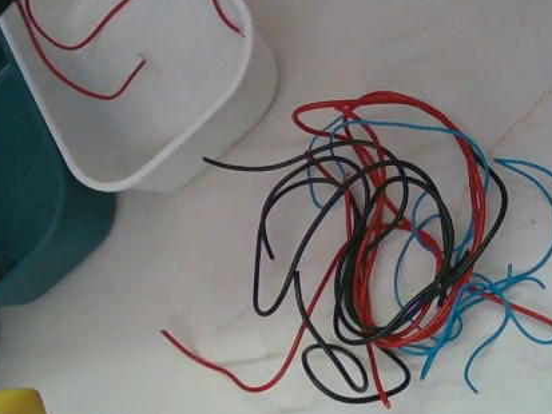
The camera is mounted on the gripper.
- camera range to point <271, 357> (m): 0.347
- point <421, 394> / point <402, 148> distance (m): 0.151
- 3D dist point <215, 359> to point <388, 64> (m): 0.233
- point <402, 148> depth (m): 0.333
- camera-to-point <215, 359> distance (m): 0.365
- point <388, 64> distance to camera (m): 0.348
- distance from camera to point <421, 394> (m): 0.301
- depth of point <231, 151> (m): 0.388
